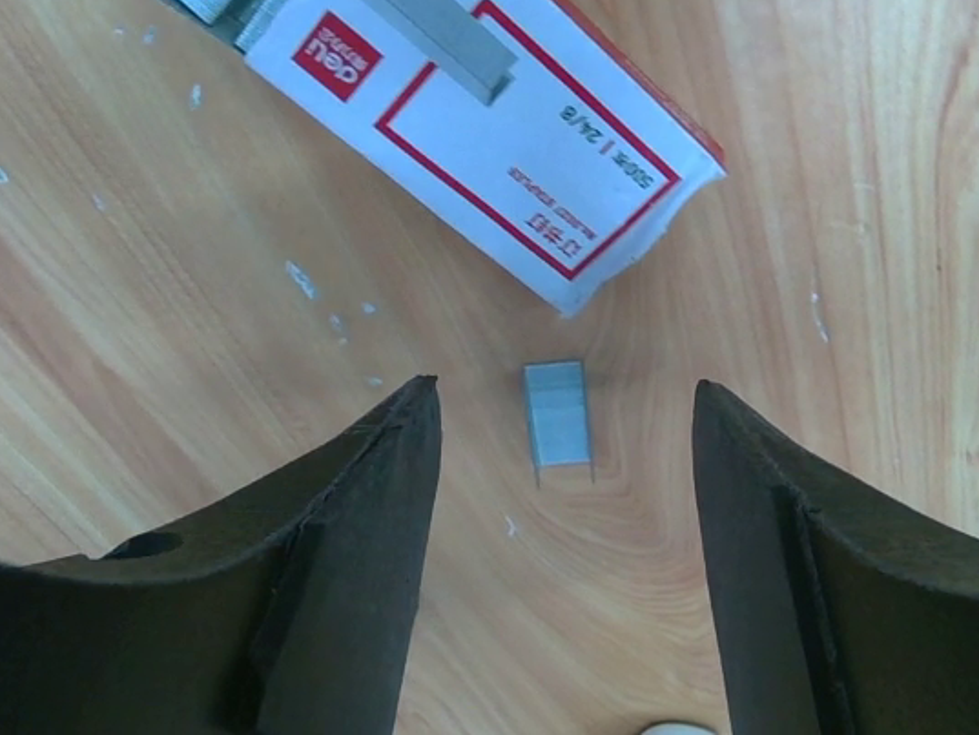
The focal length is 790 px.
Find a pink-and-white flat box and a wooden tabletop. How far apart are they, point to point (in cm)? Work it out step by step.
Pink-and-white flat box: pixel (505, 134), depth ≈ 12.4 cm
Wooden tabletop: pixel (970, 134), depth ≈ 13.9 cm
Gap across the image ≈ 8.1 cm
Depth gap = 13.9 - 12.4 = 1.5 cm
Straight-line distance = √(gap across the image² + depth gap²) = √(8.1² + 1.5²) = 8.2 cm
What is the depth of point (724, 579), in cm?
11.8
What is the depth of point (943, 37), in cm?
13.0
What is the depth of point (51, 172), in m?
0.137
